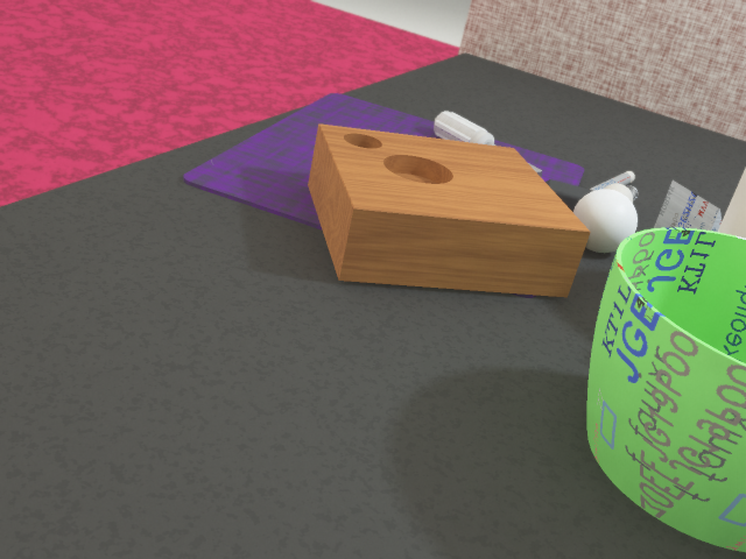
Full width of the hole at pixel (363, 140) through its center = 2.3 cm
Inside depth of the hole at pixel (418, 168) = 1.2 cm
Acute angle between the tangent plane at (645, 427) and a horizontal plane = 80 deg
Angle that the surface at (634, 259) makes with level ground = 87 deg
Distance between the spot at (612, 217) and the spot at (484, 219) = 11.8 cm
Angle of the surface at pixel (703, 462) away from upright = 10 deg
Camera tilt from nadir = 62 deg
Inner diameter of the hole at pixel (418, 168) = 4.0 cm
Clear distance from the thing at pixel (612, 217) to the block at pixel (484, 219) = 3.0 cm
